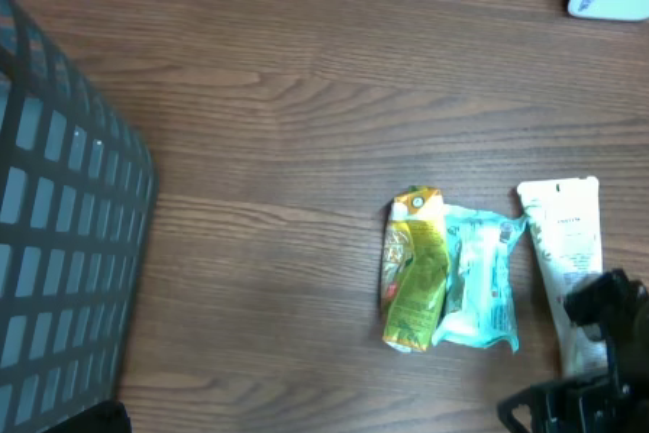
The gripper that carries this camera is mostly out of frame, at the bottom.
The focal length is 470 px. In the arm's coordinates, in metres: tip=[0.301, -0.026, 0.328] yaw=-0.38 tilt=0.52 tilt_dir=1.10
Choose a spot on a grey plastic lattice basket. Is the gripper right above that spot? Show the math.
Grey plastic lattice basket: pixel (31, 181)
Where the gripper would land: (348, 322)
Offset right in the picture ≈ -0.160 m
Offset up in the picture ≈ 0.079 m
Picture right, in the arm's axes = (cos(yaw), sin(yaw)) = (cos(-0.38), sin(-0.38)) = (0.929, -0.371)
Picture up, in the arm's axes = (-sin(yaw), cos(yaw)) = (0.371, 0.929)
Move = offset right × picture right + offset up × picture up = -0.160 × (0.929, -0.371) + 0.079 × (0.371, 0.929) = (-0.119, 0.133) m
Goal = tip + move = (0.301, -0.026) + (-0.119, 0.133) = (0.182, 0.107) m
Distance to move = √((-0.119)² + 0.133²) = 0.178 m
Lined up (within 0.02 m)? 0.178 ≥ 0.02, so no
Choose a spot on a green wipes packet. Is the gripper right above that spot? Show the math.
Green wipes packet: pixel (481, 233)
Where the gripper would land: (348, 322)
Offset right in the picture ≈ 0.111 m
Offset up in the picture ≈ 0.078 m
Picture right, in the arm's axes = (cos(yaw), sin(yaw)) = (cos(-0.38), sin(-0.38)) = (0.929, -0.371)
Picture up, in the arm's axes = (-sin(yaw), cos(yaw)) = (0.371, 0.929)
Move = offset right × picture right + offset up × picture up = 0.111 × (0.929, -0.371) + 0.078 × (0.371, 0.929) = (0.132, 0.031) m
Goal = tip + move = (0.301, -0.026) + (0.132, 0.031) = (0.433, 0.005) m
Distance to move = √(0.132² + 0.031²) = 0.136 m
Lined up (within 0.02 m)? 0.136 ≥ 0.02, so no
